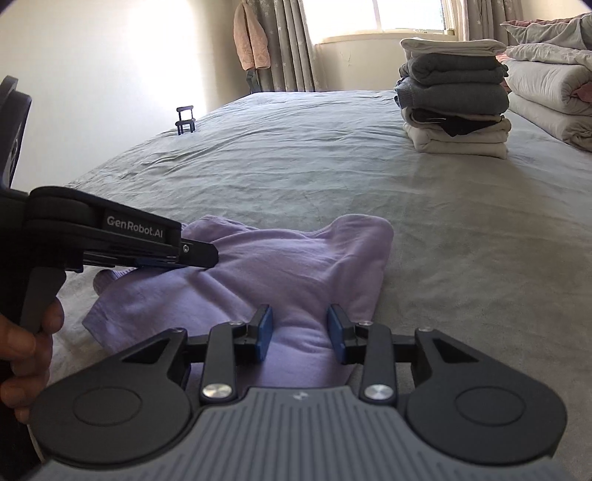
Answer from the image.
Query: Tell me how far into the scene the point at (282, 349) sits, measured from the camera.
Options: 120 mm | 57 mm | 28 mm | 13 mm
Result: 120 mm
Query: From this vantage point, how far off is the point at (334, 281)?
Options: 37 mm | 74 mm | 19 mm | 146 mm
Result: 146 mm
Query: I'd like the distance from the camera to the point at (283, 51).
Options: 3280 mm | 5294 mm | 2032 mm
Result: 2032 mm
